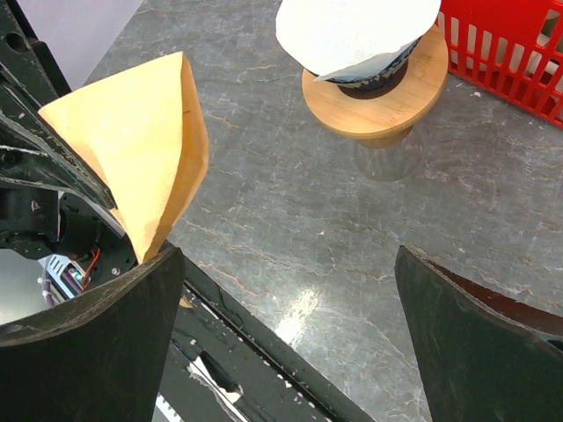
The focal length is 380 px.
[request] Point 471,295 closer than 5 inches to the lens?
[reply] Yes.
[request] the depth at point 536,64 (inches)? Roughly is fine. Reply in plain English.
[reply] The camera is 13 inches from point 536,64.
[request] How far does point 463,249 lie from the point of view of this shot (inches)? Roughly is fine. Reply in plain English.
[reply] Somewhere near 15 inches.
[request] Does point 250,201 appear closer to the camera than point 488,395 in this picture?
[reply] No.
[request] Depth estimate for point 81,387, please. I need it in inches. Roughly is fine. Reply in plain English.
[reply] About 3 inches from the camera.
